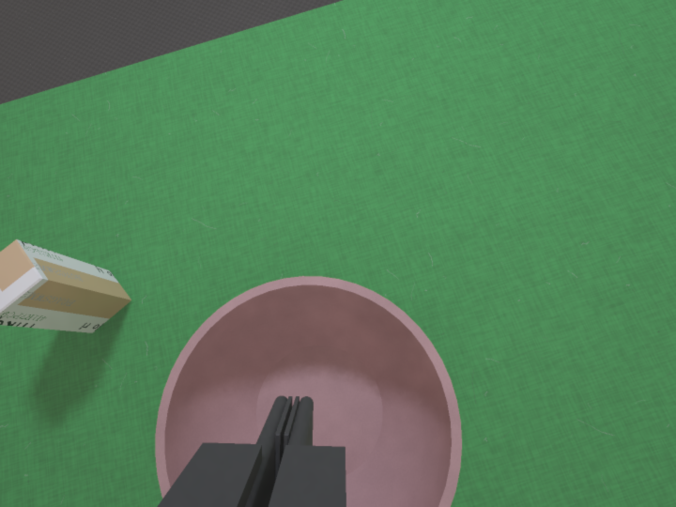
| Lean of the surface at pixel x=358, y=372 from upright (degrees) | 90 |
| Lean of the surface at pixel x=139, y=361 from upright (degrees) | 90 |
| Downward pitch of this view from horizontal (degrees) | 74 |
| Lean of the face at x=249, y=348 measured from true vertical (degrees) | 37 |
